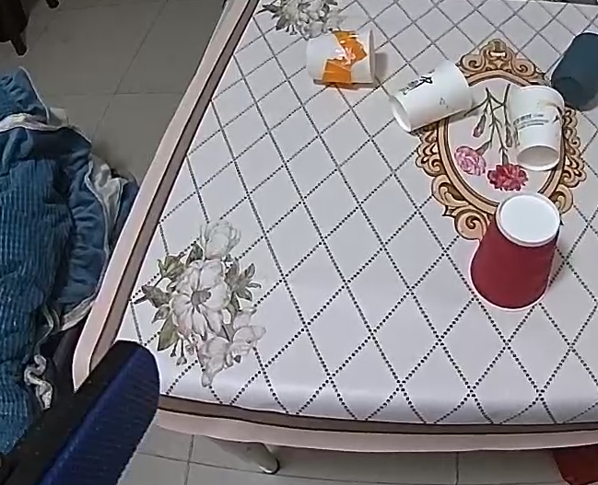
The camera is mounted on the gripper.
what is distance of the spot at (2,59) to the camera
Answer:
It's roughly 223.5 cm from the lens.
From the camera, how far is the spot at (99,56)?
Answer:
Close to 212.1 cm.
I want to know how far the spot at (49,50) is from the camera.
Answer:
It's roughly 221.9 cm from the lens.
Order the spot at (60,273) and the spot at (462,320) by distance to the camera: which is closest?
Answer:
The spot at (462,320) is nearer the lens.
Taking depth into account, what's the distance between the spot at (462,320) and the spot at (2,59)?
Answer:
My estimate is 244.2 cm.
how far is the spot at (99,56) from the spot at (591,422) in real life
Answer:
Straight line: 217.3 cm.
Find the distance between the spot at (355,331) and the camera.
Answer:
57.0 cm or so.
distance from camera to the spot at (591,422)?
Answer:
Its depth is about 50.8 cm.
